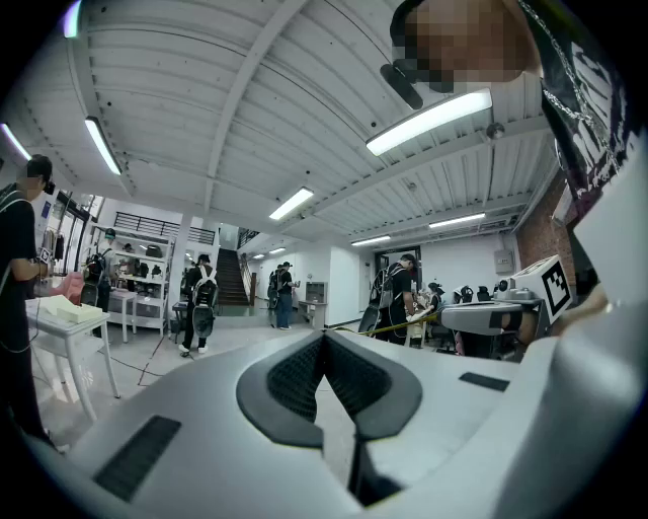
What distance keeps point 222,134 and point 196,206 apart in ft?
8.78

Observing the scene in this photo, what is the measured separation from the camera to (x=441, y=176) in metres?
1.92

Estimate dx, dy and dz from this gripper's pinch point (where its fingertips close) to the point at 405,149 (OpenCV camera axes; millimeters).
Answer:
(1052, -1444, 1465)

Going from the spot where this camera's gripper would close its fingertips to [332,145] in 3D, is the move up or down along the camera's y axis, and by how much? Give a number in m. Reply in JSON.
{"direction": "up", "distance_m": 1.462}

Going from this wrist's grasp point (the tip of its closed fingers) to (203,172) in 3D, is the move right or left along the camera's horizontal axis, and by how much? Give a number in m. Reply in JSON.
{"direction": "left", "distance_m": 2.044}

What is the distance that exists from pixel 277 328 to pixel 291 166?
3.65 m

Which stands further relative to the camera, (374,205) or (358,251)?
(358,251)

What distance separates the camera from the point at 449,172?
1.79 metres

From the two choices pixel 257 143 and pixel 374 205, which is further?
pixel 374 205

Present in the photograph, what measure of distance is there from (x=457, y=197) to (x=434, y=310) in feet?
7.61

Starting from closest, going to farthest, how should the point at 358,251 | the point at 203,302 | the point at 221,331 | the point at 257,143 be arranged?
the point at 257,143 < the point at 203,302 < the point at 221,331 < the point at 358,251

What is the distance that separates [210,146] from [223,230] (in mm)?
6350

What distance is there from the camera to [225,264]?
589.7 centimetres

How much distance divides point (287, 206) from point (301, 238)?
2.43 meters

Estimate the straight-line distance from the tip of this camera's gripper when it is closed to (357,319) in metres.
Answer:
5.35

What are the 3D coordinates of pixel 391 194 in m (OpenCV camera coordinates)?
(1.287, -1.198, 2.609)

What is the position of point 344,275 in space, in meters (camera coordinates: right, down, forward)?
(0.680, 0.554, 4.708)

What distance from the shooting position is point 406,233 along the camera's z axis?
4.28 meters

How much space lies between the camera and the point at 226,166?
1940 millimetres

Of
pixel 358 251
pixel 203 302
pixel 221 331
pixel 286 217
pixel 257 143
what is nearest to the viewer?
pixel 257 143

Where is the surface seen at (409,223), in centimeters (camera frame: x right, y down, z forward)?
(221.3, -87.2, 354.2)

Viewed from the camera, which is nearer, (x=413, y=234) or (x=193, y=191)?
(x=193, y=191)

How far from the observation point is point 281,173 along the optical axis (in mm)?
2206

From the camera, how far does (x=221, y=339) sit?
2.47 meters

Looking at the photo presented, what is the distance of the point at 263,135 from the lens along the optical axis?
1.48 m

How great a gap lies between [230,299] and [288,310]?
3014 millimetres

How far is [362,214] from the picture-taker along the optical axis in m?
3.50
